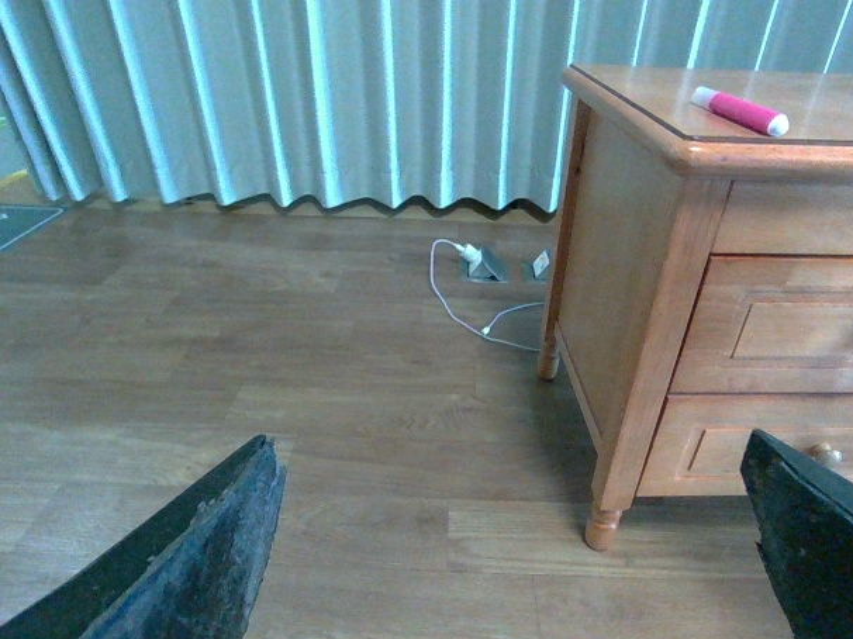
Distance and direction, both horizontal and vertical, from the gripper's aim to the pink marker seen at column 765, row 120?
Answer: right: 22.7 cm / up: 0.8 cm
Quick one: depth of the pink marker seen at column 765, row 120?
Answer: 41.5 cm
